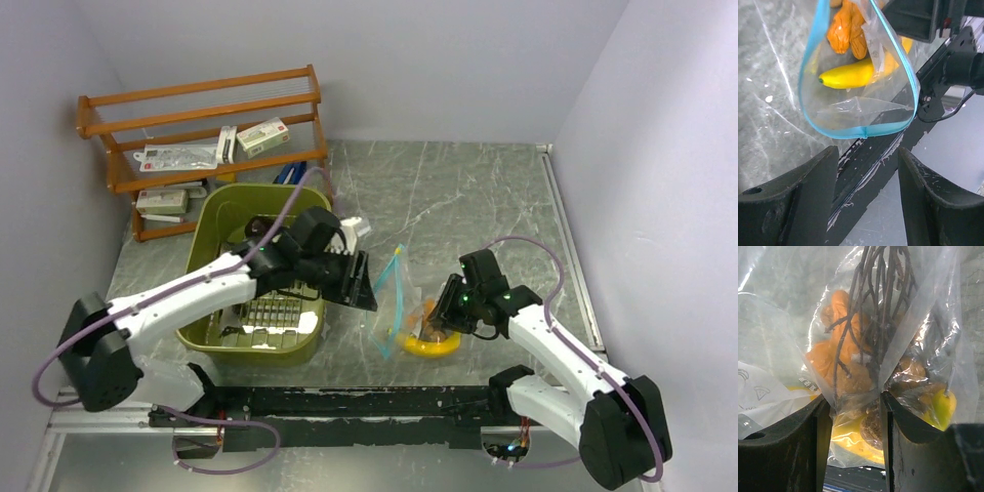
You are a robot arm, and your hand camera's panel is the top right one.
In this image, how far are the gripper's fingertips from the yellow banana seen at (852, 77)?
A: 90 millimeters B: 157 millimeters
B
